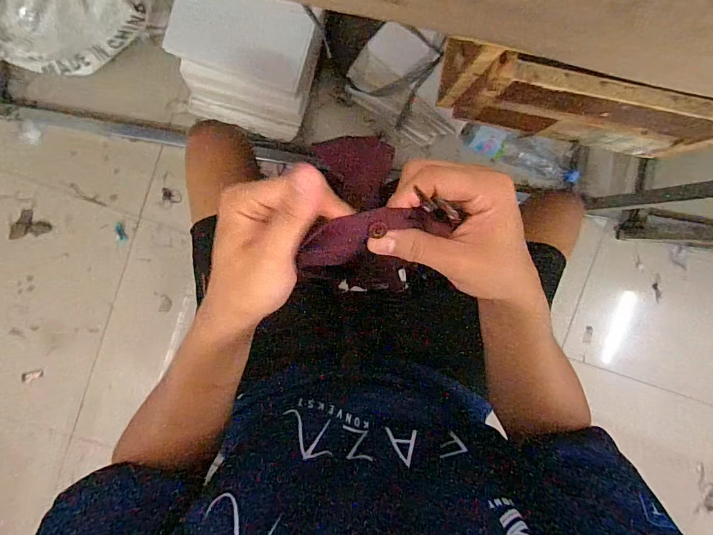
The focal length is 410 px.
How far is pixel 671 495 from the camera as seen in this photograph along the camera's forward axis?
50.94 inches

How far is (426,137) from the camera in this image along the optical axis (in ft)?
3.475

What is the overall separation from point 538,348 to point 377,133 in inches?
34.56

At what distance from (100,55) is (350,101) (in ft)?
1.863

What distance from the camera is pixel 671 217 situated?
100.7 centimetres

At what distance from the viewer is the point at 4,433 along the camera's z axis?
1080mm

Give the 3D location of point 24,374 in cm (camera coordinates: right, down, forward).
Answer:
(-85.1, 27.4, 107.4)

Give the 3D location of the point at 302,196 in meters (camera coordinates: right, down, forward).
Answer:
(-0.030, -0.040, 0.229)

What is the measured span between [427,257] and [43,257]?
3.773 ft

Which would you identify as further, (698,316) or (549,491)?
(698,316)

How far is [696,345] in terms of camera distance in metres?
1.276

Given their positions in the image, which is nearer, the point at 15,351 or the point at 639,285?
the point at 15,351

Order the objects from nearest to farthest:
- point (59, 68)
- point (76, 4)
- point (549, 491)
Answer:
point (549, 491) → point (76, 4) → point (59, 68)

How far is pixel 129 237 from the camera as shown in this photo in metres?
1.056

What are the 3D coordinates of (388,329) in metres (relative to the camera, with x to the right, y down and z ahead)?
(0.041, 0.078, 0.514)

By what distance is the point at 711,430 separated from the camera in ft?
3.843

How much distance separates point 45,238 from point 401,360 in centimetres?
102.3

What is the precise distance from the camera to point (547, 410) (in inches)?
14.51

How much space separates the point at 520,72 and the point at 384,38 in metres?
0.553

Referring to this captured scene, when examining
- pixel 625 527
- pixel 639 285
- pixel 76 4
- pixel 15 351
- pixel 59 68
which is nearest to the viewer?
pixel 625 527

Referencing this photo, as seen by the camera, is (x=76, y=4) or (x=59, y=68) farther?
(x=59, y=68)

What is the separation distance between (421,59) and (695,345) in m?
1.265

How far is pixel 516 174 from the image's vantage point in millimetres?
1086
